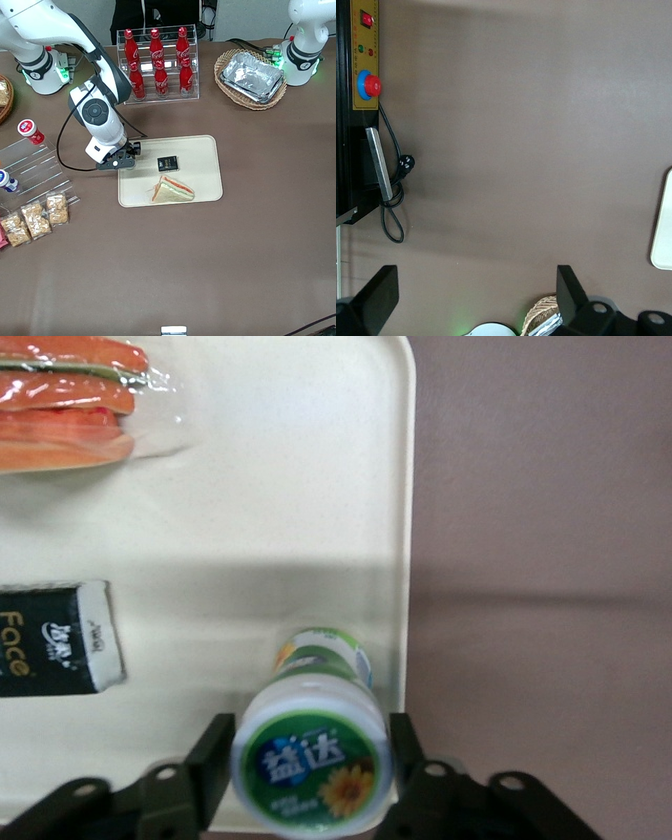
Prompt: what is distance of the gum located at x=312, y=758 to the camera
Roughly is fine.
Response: 13 centimeters

